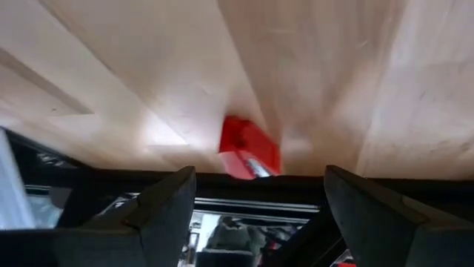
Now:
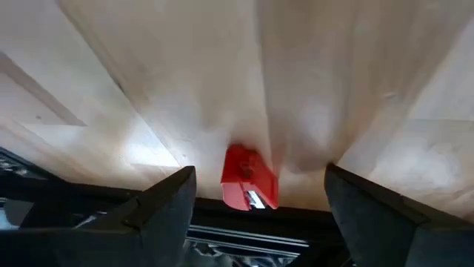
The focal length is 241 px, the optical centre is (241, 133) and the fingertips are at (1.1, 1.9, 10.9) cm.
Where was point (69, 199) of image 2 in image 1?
[101, 184]
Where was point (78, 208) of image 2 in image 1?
[109, 191]
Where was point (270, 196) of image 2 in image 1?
[271, 163]
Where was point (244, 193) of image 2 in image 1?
[243, 162]
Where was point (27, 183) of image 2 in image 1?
[64, 173]
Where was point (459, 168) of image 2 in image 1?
[460, 118]
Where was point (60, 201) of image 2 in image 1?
[94, 186]
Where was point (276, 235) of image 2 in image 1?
[287, 202]
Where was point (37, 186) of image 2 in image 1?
[72, 175]
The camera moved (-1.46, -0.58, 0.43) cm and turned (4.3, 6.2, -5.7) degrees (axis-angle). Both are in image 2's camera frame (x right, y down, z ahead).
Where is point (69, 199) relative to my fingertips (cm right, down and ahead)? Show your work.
Match in image 1: (101, 184)
Lens distortion: small
Corrected for the turn = (101, 184) rotated by (-4.3, -6.2, 5.7) degrees = (55, 191)
Parallax in x = 55 - 69 = -14 px
Pixels from centre = 55 - 241 = -186 px
Depth = (focal length · move right - pixels from centre · move ahead) / parallax = (241 · (-1.46) - (-186) · 0.43) / (-14) = (-351.86 - (-79.98)) / (-14) = -271.88 / (-14) = 19.4 cm
Right of the camera ≈ -14.0 cm
Down from the camera ≈ 5.3 cm
Offset = (right, down, depth) - fingertips = (-14.0, 5.3, 19.4) - (1.1, 1.9, 10.9) = (-15.1, 3.4, 8.5) cm
Would the fingertips close on that exact spot? no
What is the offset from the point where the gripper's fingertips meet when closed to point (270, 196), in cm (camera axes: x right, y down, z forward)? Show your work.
Match in image 1: (271, 163)
Lens distortion: small
Corrected for the turn = (271, 163) rotated by (-4.3, -6.2, 5.7) degrees = (241, 183)
Parallax in x = 241 - 270 = -29 px
Pixels from centre = 241 - 241 = 0 px
Depth = (focal length · move right - pixels from centre · move ahead) / parallax = (241 · (-1.46) - 0 · 0.43) / (-29) = (-351.86 - 0) / (-29) = -351.86 / (-29) = 12.1 cm
Right of the camera = (x - centre x) · depth / focal length = (270 - 241) · 12.1 / 241 = 1.5 cm
Down from the camera = (y - centre y) · depth / focal length = (196 - 133) · 12.1 / 241 = 3.2 cm
Offset = (right, down, depth) - fingertips = (1.5, 3.2, 12.1) - (1.1, 1.9, 10.9) = (0.4, 1.3, 1.2) cm
Would the fingertips close on that exact spot? maybe
